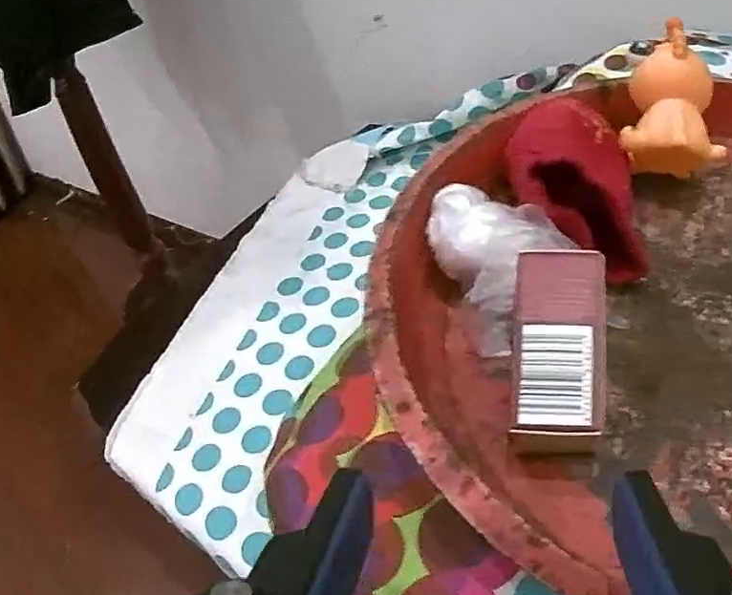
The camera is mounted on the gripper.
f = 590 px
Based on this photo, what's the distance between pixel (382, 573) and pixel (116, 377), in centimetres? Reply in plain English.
The 3D distance between pixel (382, 573) and pixel (116, 377) comes to 40.8 cm.
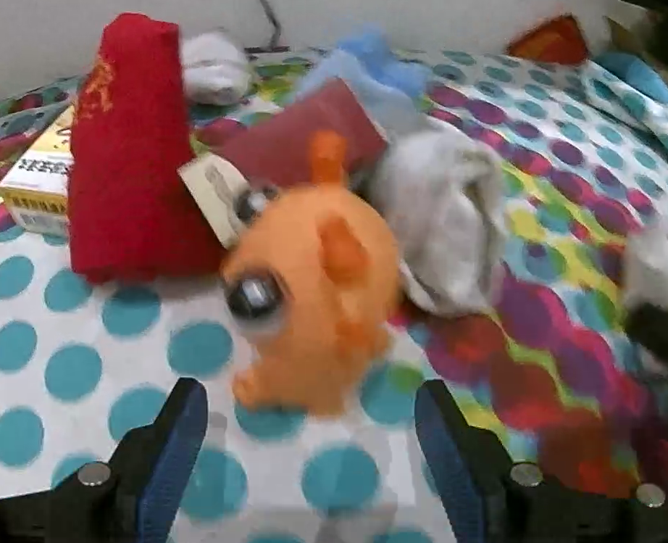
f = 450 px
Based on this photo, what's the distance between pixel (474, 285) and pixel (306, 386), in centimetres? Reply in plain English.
The 3D distance between pixel (474, 285) and pixel (306, 386) comes to 7.5 cm.
